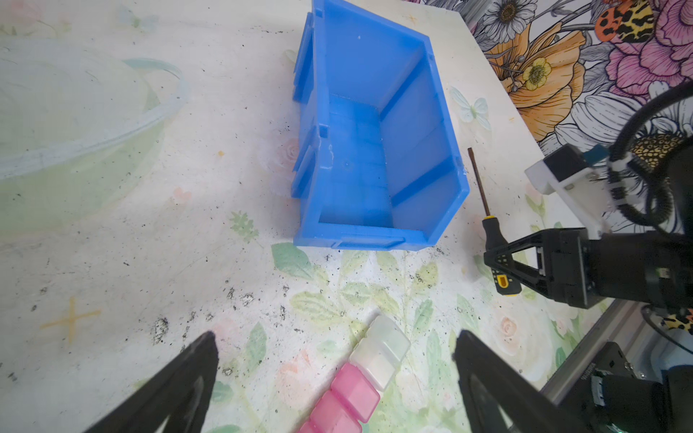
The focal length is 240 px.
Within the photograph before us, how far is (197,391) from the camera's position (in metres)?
0.082

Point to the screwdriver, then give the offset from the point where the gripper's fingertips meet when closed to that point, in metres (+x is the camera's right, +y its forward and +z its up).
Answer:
(489,224), offset (0.199, 0.229, 0.033)

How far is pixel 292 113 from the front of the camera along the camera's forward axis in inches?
12.37

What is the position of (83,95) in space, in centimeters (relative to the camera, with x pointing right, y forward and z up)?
(-25.1, 23.6, 10.6)

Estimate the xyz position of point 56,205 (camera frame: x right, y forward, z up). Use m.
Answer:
(-0.235, 0.200, 0.004)

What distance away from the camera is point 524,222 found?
0.413 meters

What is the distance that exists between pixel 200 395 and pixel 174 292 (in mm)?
158

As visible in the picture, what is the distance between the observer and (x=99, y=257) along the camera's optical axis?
19.9cm

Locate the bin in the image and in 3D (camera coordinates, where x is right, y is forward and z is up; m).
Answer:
[412, 123], at (0.089, 0.300, 0.101)

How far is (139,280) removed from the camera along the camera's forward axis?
0.203 meters

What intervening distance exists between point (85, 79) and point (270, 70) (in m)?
0.190

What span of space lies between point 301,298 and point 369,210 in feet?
0.424

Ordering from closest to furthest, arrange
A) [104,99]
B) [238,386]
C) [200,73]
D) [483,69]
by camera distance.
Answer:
[238,386] → [104,99] → [200,73] → [483,69]

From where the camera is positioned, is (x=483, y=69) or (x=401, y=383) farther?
(x=483, y=69)

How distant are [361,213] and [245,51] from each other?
0.833ft

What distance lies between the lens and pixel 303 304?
0.243 meters

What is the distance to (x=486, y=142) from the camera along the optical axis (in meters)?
0.453

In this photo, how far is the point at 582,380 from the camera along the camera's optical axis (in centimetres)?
33.6

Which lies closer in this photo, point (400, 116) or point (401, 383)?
point (401, 383)
